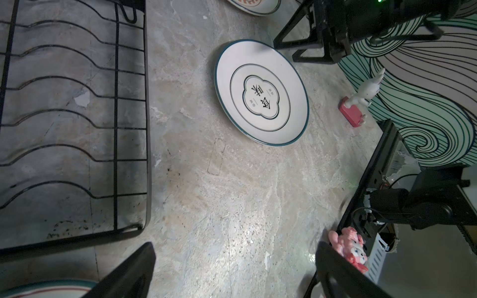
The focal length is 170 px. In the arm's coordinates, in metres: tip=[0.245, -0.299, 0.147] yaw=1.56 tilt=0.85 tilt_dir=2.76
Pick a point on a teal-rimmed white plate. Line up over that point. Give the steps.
Teal-rimmed white plate: pixel (260, 90)
Going straight down, the gripper lands at: (192, 227)
Gap right in the picture ≈ 0.115 m
Gap up in the picture ≈ 0.227 m
Picture right, in the arm's axes = (cos(yaw), sin(yaw)) = (cos(1.56), sin(1.56)) = (0.011, 1.000)
Picture up, in the arm's axes = (-sin(yaw), cos(yaw)) = (-1.000, 0.011)
Move = gap right · picture right + gap up · picture up = 0.115 · (0.011, 1.000) + 0.227 · (-1.000, 0.011) = (-0.226, 0.117) m
Goal = tip + move = (0.245, -0.299) + (-0.226, 0.117) = (0.019, -0.182) m
Length of the move = √((-0.226)² + 0.117²) = 0.254 m
Already lined up (within 0.02 m)? 0.254 ≥ 0.02, so no
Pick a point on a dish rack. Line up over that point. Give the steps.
Dish rack: pixel (75, 139)
Going straight down, the gripper lands at: (192, 227)
Gap right in the picture ≈ -0.137 m
Gap up in the picture ≈ 0.091 m
Picture right, in the arm's axes = (cos(yaw), sin(yaw)) = (cos(1.56), sin(1.56)) = (0.011, 1.000)
Picture up, in the arm's axes = (-sin(yaw), cos(yaw)) = (-1.000, 0.011)
Move = gap right · picture right + gap up · picture up = -0.137 · (0.011, 1.000) + 0.091 · (-1.000, 0.011) = (-0.093, -0.136) m
Goal = tip + move = (0.245, -0.299) + (-0.093, -0.136) = (0.152, -0.435) m
Length of the move = √((-0.093)² + (-0.136)²) = 0.165 m
Already lined up (within 0.02 m)? 0.165 ≥ 0.02, so no
